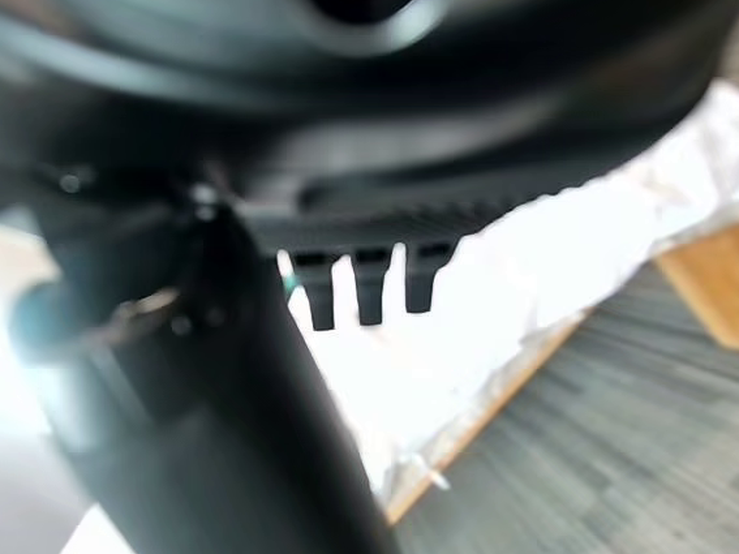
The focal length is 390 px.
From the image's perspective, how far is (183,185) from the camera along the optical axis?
2.30 inches

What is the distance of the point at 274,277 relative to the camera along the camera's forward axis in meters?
0.072

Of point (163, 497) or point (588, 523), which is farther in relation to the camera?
point (588, 523)

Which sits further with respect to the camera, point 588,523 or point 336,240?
point 588,523

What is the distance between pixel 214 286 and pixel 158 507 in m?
0.035

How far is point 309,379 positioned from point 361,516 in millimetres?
31

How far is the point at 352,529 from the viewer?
0.075m

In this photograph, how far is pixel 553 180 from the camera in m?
0.061

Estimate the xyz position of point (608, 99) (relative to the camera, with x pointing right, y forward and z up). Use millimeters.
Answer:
(31, 50, 23)

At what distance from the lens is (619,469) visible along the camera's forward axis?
0.796 meters

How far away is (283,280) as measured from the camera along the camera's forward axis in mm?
76

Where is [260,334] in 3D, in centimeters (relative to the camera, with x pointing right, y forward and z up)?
(-1.8, 6.6, -1.0)

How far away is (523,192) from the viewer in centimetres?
6.2

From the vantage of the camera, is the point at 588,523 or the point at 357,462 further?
the point at 588,523

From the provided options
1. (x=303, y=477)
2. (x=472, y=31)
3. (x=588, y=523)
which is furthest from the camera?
(x=588, y=523)

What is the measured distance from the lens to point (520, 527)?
85.8 cm

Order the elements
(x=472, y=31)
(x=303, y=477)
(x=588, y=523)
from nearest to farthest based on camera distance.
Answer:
(x=472, y=31) → (x=303, y=477) → (x=588, y=523)

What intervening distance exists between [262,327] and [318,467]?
2.8 cm

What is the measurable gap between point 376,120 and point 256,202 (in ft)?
0.074

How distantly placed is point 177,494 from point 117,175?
0.158 ft

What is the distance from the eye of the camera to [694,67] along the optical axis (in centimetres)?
4.9

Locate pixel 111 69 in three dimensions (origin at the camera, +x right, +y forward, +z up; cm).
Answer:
(-2.9, 4.4, 2.3)

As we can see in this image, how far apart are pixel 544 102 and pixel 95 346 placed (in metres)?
0.068
